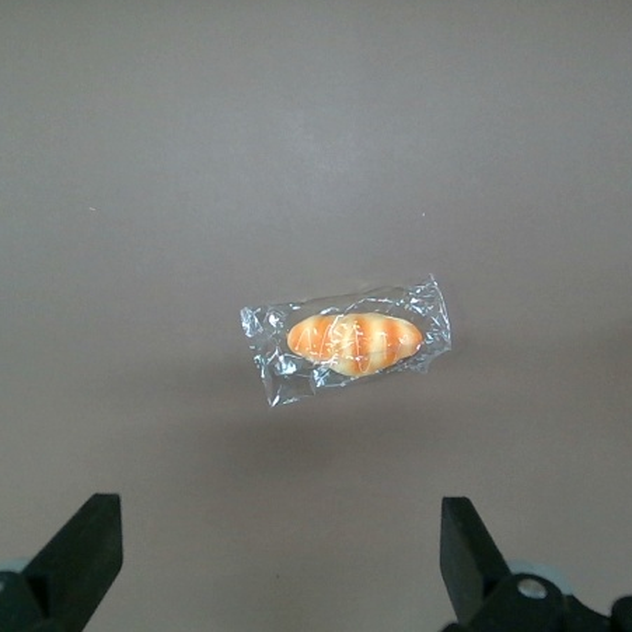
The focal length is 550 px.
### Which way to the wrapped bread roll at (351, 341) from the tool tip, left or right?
Right!

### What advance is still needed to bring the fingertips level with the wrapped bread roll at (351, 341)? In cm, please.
37 centimetres along the approach axis.

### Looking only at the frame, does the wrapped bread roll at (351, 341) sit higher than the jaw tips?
Yes.

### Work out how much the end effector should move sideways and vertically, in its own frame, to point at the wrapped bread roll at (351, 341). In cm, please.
Move 5 centimetres to the right and 5 centimetres down.

